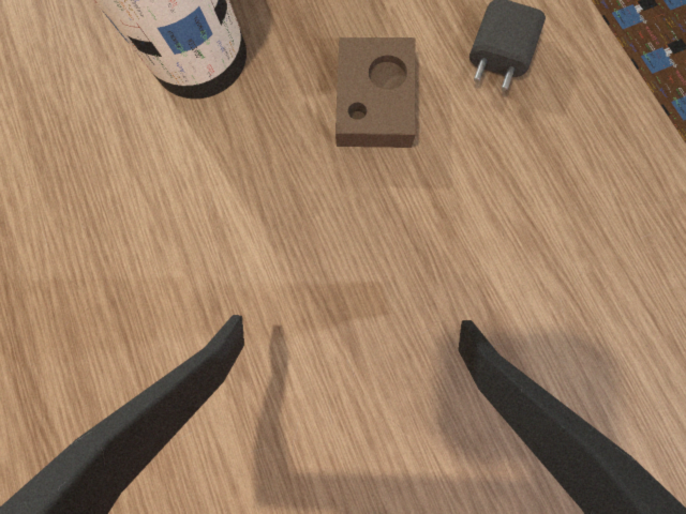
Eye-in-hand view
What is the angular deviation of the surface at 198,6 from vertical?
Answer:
0 degrees
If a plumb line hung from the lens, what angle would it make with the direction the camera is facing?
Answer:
11 degrees
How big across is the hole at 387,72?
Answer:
0.025 m
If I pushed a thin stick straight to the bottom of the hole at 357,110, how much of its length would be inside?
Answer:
0.010 m
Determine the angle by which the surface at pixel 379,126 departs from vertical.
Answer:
90 degrees
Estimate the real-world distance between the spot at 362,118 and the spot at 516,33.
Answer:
0.117 m
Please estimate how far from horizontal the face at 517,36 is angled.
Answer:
0 degrees
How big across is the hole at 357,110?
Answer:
0.012 m
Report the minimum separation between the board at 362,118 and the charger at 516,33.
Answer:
0.039 m
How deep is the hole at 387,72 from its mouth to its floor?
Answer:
0.006 m
